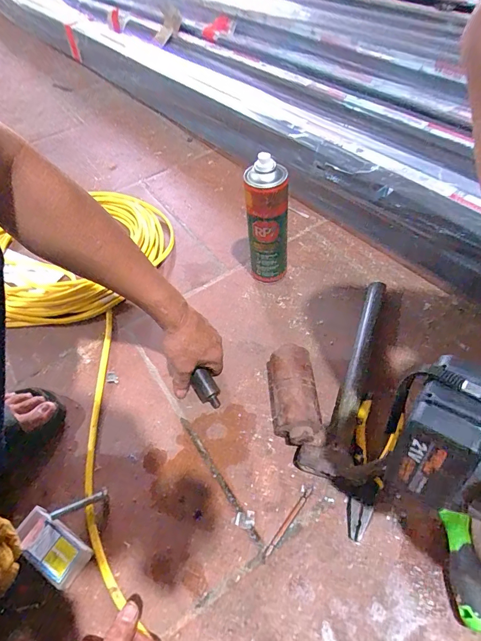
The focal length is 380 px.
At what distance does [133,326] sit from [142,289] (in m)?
0.231

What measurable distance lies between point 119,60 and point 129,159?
1.697 feet

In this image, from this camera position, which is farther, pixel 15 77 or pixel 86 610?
pixel 15 77

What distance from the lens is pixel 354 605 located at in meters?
0.391

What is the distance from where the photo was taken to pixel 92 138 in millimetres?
1054

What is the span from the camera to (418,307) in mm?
624

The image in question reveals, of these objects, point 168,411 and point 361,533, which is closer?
point 361,533

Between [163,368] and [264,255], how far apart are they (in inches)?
9.63

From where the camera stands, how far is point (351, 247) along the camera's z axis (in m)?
0.718

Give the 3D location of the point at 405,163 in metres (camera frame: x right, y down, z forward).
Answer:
(0.300, -0.285, 0.684)

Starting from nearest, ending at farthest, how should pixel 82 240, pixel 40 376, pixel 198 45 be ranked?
1. pixel 82 240
2. pixel 40 376
3. pixel 198 45

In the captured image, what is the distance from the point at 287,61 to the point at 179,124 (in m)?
0.423

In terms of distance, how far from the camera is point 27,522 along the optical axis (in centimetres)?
44.5

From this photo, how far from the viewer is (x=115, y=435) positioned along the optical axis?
0.529m

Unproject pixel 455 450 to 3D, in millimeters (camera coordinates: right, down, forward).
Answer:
(144, 87, 251)

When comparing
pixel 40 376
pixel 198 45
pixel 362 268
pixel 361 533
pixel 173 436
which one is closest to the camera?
pixel 361 533

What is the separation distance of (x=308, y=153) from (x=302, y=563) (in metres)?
0.667

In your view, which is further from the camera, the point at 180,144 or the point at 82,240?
the point at 180,144

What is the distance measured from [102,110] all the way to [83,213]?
1.022m

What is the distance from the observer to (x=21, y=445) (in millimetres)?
497

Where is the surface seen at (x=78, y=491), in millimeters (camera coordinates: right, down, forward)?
(-208, 221, 485)

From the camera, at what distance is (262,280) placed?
2.209 feet

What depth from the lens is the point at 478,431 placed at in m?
0.242
